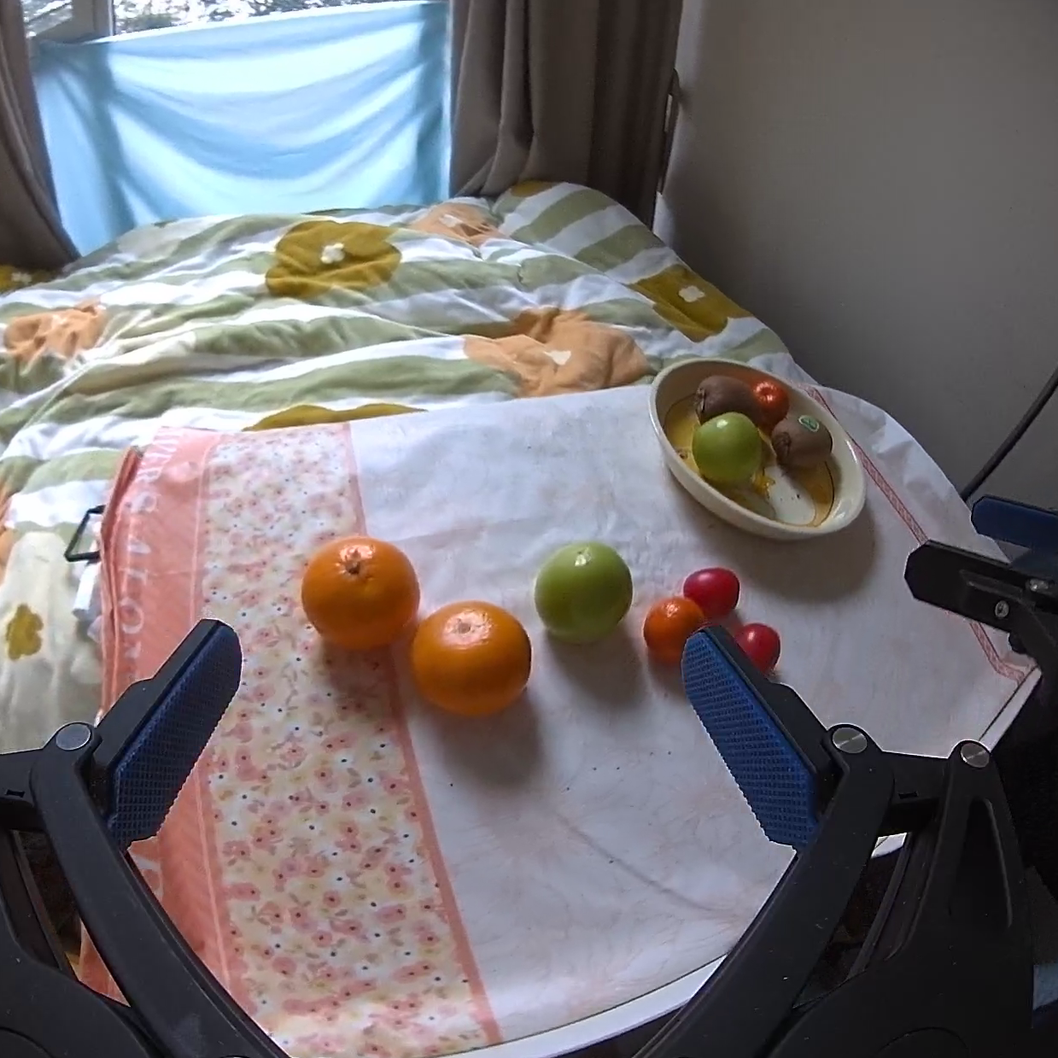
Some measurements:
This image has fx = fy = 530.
[request] gripper aperture needed for the green apple at x=582, y=592 (millimeters)? No need to be exact. Don't use digits.
[reply] fifty-one millimetres
[request] What's the distance to the red cherry tomato at x=715, y=587 from the camera position (millimeters)? No need to be exact. Don't use digits.
[reply] two hundred eighty millimetres
